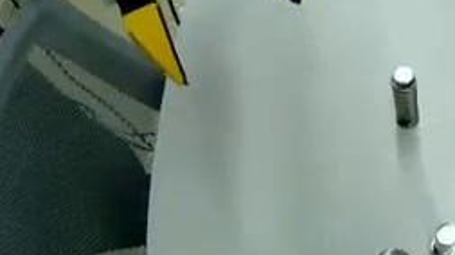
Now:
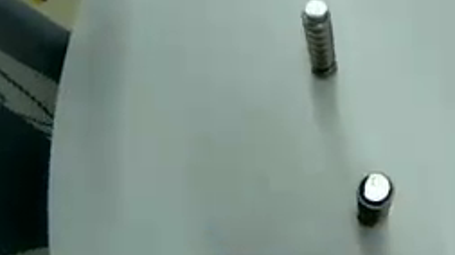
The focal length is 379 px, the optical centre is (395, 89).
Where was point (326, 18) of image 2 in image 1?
[412, 84]
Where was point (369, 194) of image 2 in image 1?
[441, 239]
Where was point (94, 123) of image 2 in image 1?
[195, 152]
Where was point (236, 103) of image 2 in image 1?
[329, 145]
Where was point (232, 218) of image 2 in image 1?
[322, 243]
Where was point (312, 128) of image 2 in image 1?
[395, 171]
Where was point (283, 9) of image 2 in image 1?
[371, 61]
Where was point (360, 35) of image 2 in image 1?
[440, 88]
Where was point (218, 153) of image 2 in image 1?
[312, 188]
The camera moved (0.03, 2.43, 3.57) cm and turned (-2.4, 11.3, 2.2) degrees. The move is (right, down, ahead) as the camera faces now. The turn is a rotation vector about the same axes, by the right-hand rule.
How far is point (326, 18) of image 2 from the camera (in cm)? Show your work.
In image 1: (412, 84)
Lens distortion: small
Without the rotation = (412, 84) rotated by (2.4, -11.3, -2.2) degrees = (336, 69)
Shift in y = 69 - 18 = 51 px
Pixels from centre = 69 - 89 = -20 px
Depth = (focal length * move down - pixels from centre * move ahead) / shift = (379 * 2.43 - (-20) * 3.57) / 51 = (920.97 - (-71.4)) / 51 = 992.37 / 51 = 19.5 cm
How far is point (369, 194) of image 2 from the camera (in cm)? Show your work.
In image 1: (441, 239)
Lens distortion: too large to triangulate
Estimated depth: about 14.5 cm
